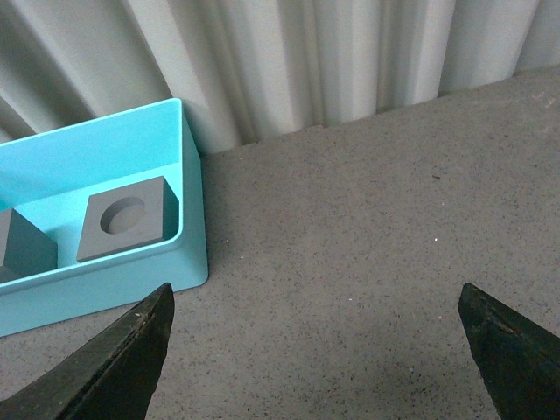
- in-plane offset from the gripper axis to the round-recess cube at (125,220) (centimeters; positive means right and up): -17.7, -12.4
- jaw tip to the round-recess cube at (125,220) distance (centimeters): 32.7
